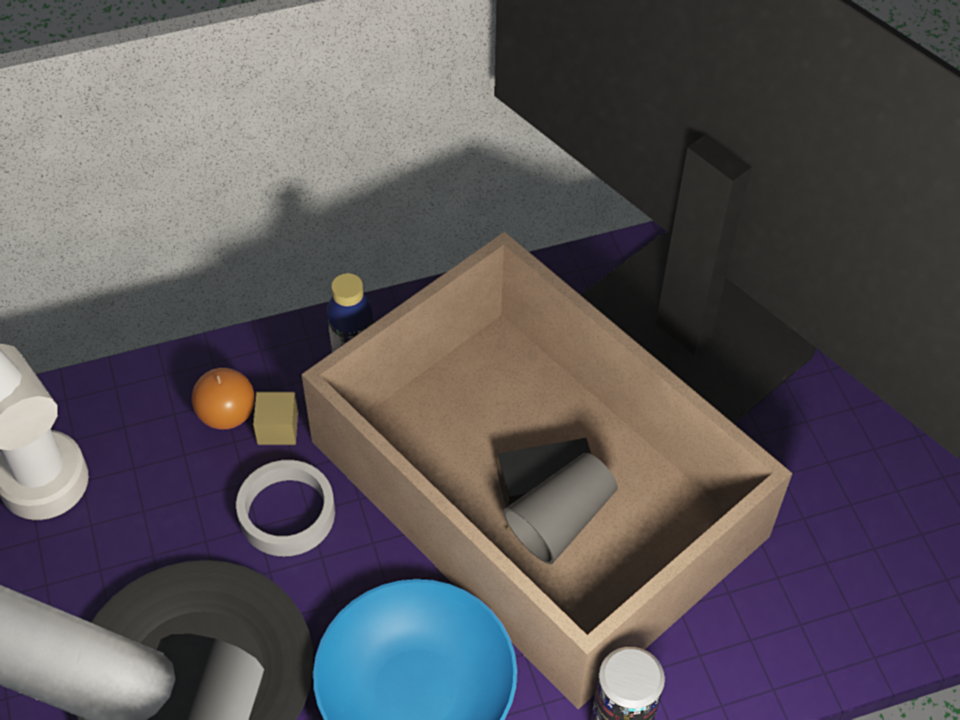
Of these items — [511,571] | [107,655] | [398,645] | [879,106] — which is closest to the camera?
[107,655]

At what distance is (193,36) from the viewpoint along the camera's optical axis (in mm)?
1482

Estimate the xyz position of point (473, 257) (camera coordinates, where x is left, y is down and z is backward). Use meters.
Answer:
(0.006, -0.102, -1.481)

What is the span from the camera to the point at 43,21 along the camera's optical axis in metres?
2.982

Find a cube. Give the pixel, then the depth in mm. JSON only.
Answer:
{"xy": [276, 418], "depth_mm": 1467}

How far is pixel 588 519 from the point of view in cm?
138.0

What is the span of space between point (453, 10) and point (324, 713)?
73.4 cm

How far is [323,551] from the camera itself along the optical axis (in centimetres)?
142.6

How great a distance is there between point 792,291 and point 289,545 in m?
0.531

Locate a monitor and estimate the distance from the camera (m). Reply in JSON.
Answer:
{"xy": [762, 186], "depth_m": 1.345}

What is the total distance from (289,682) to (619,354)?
1.430 feet

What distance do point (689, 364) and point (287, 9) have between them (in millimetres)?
545

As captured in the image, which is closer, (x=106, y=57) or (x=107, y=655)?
(x=107, y=655)

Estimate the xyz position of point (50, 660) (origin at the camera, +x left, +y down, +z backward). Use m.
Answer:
(0.216, 0.151, -0.750)

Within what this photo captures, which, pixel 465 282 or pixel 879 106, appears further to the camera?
pixel 465 282

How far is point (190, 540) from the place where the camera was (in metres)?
1.432

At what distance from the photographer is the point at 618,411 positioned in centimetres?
150.6

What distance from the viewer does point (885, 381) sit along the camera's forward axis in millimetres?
1371

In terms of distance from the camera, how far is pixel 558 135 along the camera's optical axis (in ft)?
5.112
